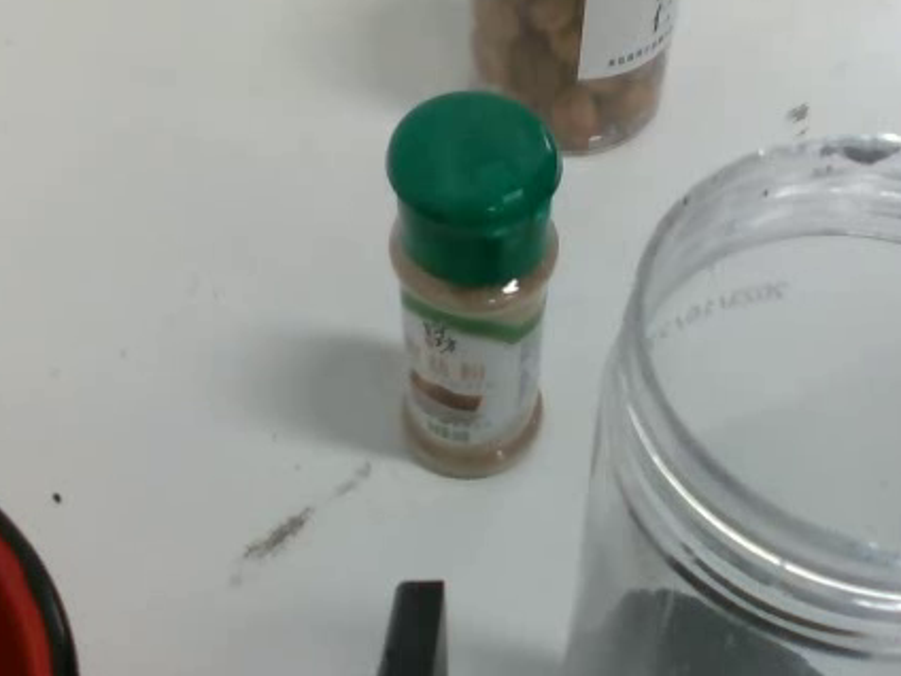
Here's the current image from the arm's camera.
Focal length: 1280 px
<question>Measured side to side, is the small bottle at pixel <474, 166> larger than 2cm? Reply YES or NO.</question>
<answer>YES</answer>
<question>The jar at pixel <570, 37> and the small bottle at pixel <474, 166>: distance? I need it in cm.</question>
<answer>Around 12.4cm, point to point.</answer>
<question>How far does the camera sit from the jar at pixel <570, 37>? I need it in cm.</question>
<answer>Estimated at 36.7cm.</answer>
